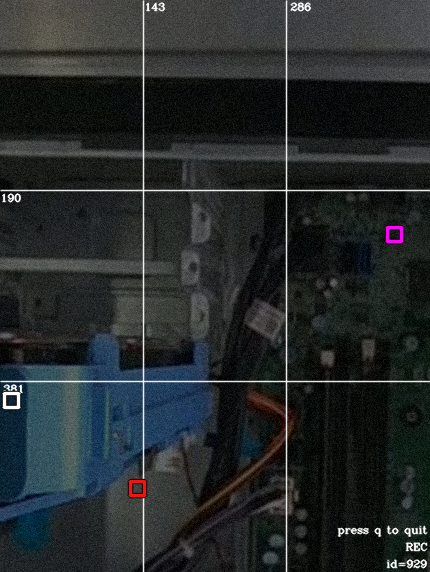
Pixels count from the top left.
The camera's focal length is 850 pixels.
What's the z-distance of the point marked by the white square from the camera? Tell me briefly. It's roughly 11 cm from the lens.
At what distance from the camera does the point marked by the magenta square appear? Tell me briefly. I'd say 44 cm.
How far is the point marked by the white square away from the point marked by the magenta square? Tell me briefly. Straight line: 35 cm.
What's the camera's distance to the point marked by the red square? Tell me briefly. The point marked by the red square sits about 46 cm away.
